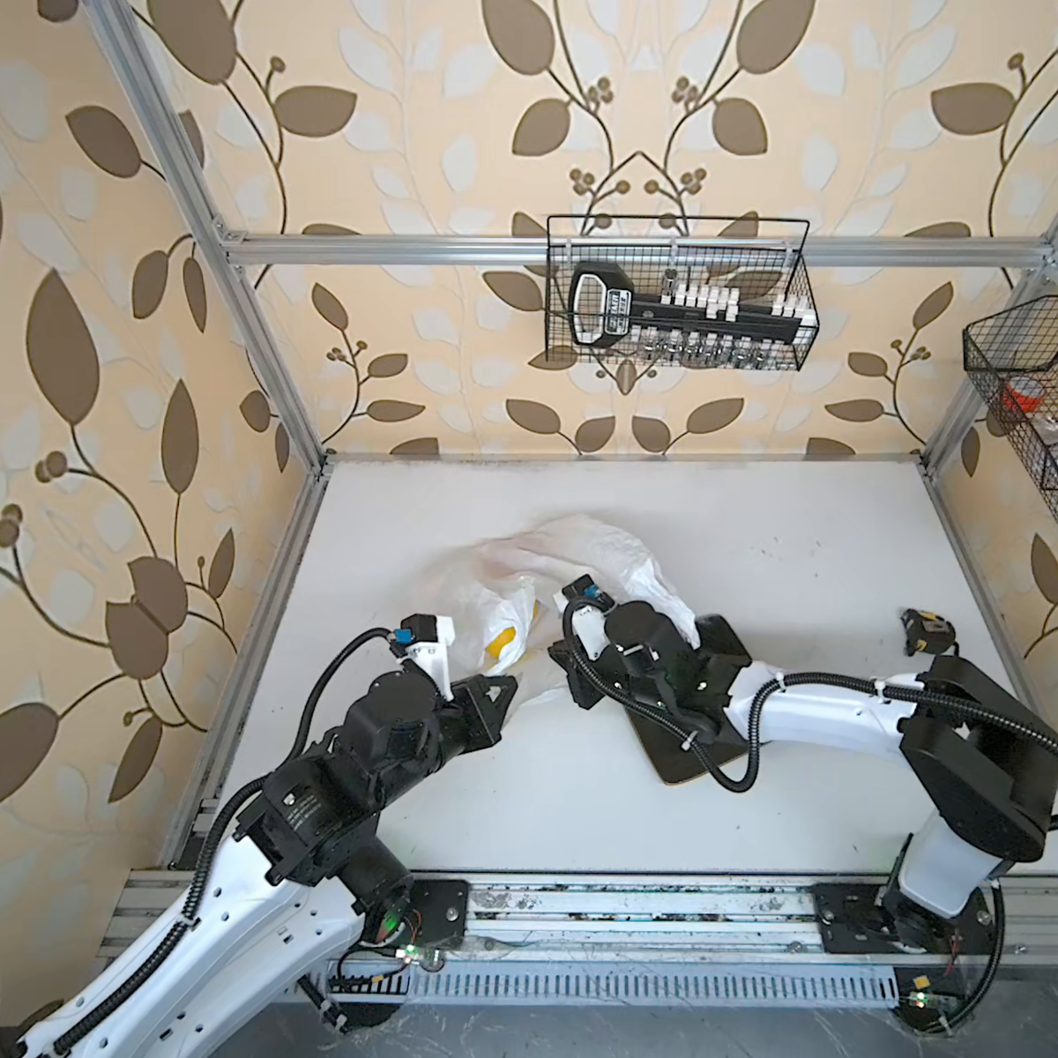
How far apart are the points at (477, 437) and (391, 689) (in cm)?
77.1
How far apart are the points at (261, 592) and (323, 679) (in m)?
0.51
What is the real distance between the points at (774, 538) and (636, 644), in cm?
54.9
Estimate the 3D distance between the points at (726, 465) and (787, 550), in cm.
21.5
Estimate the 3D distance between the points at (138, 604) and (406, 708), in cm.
49.0
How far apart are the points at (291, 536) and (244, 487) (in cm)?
15.5
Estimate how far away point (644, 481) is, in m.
1.26
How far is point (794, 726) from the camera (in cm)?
56.8
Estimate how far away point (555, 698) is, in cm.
77.6
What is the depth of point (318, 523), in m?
1.14
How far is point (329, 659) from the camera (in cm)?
68.9
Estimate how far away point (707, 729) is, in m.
0.63
